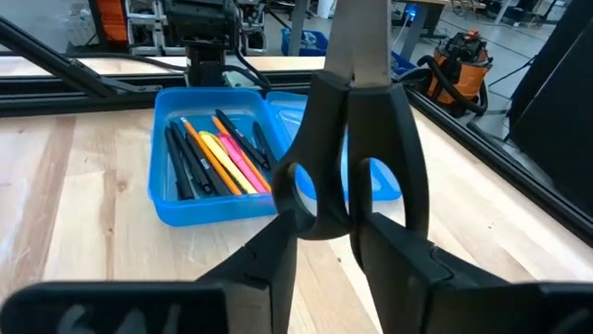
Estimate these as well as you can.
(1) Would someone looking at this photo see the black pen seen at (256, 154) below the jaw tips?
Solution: No.
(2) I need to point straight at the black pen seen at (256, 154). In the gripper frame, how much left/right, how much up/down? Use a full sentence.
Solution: The gripper should go 6.2 centimetres to the left and 5.7 centimetres down.
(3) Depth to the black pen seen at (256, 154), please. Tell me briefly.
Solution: Roughly 36.6 centimetres from the viewpoint.
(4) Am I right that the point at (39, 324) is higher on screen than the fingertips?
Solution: No.
